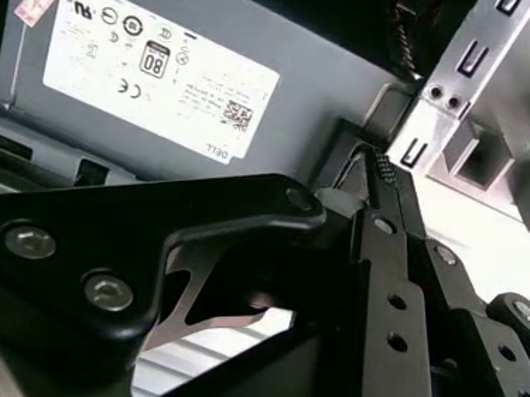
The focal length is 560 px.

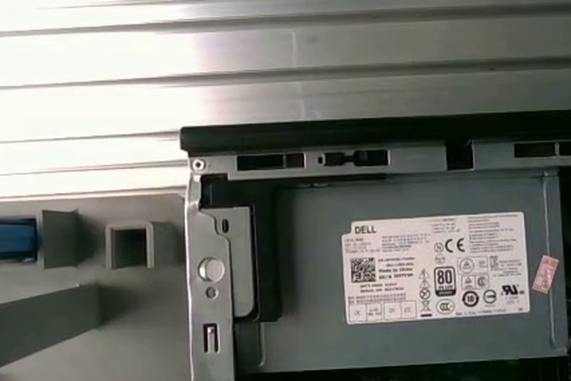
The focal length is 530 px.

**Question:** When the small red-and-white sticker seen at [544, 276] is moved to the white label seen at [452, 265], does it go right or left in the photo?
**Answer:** Left

